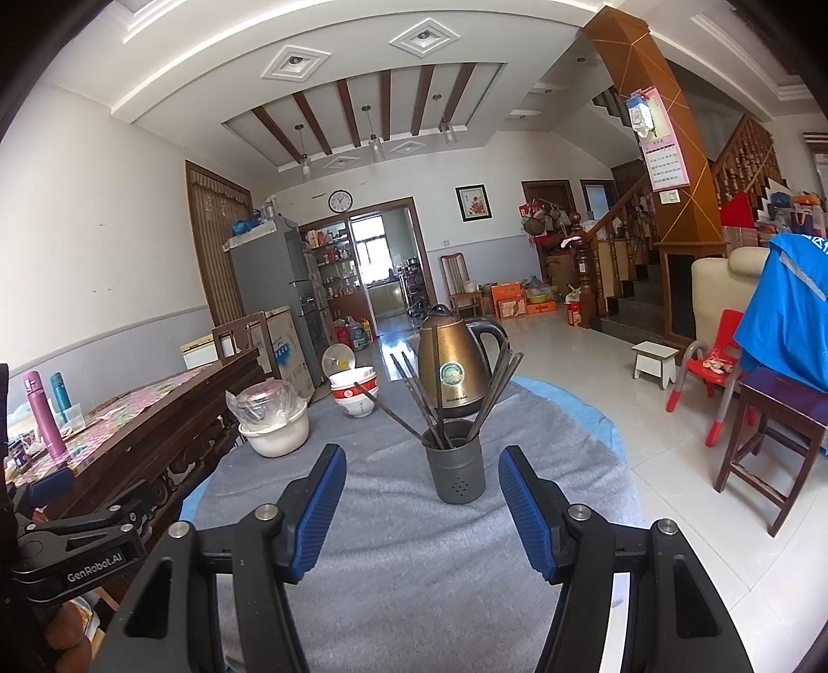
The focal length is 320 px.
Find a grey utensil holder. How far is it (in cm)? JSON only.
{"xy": [458, 475], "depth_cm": 41.0}
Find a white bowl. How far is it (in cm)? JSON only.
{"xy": [283, 440], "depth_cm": 66.2}
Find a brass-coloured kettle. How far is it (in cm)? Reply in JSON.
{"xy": [461, 367], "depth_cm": 65.8}
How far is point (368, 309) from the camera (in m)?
4.773
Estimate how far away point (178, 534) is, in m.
0.060
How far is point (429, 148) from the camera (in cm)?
398.4
